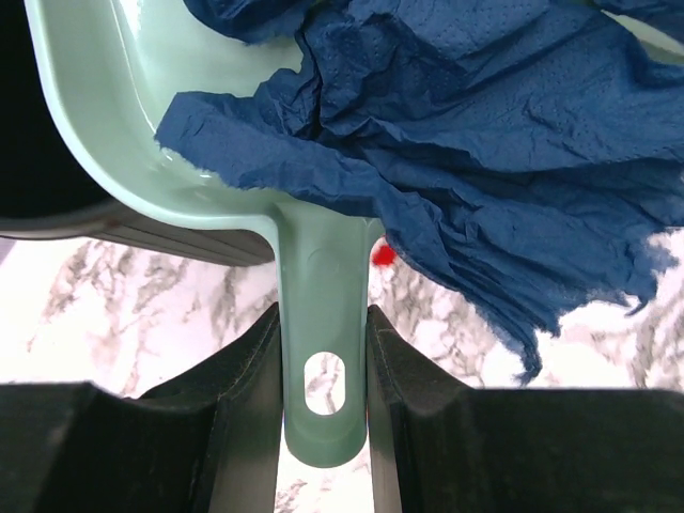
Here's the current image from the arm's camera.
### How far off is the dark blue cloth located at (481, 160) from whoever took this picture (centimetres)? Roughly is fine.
11

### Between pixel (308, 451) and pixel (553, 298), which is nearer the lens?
pixel (553, 298)

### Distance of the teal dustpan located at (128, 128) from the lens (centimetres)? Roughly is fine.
12

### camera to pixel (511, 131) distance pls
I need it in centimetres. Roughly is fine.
11

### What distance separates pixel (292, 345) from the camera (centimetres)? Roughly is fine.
12

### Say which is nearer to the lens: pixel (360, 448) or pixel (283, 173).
pixel (283, 173)

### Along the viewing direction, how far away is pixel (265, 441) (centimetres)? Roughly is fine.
9

